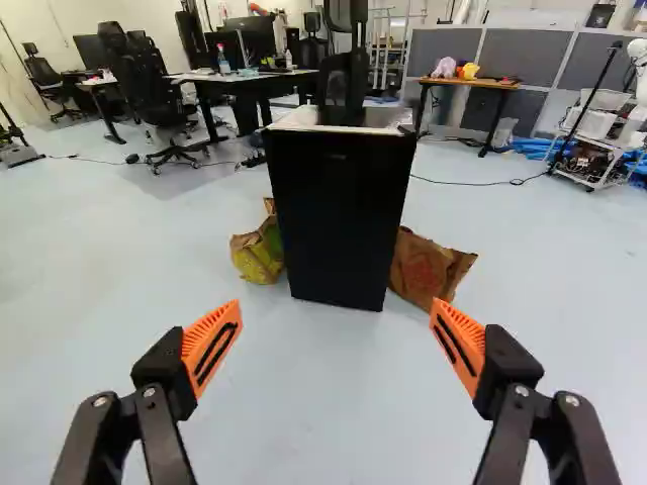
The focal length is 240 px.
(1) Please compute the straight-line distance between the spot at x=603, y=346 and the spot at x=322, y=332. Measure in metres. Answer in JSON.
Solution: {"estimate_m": 1.21}
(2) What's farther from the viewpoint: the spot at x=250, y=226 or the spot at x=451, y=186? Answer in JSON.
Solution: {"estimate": "spot at x=451, y=186"}
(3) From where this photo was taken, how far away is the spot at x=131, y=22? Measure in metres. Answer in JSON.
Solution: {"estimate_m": 4.18}
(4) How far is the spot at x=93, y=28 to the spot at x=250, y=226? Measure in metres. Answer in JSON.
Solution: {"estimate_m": 5.74}
